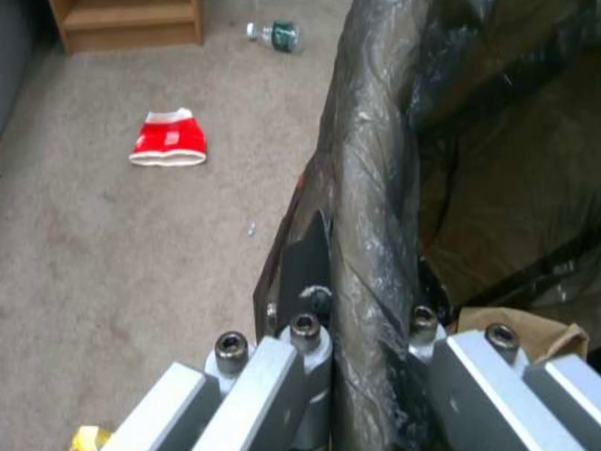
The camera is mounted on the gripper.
[request] Could you estimate how far the yellow wrapper near (81, 449) is from the camera?
[reply] 43.6 centimeters
[request] How much farther into the scene does the spot at pixel (5, 202) lie than the spot at pixel (16, 285)?
[reply] 10.9 centimeters
[request] How far apart are the spot at pixel (278, 75) and the yellow wrapper near (81, 449) in real space, point to point?
[reply] 77.8 centimeters
[request] The spot at pixel (140, 297) or the spot at pixel (34, 214), which one's closer?
[reply] the spot at pixel (140, 297)
[request] The spot at pixel (79, 161) vs the spot at pixel (79, 102), which is nearer the lens?
[reply] the spot at pixel (79, 161)
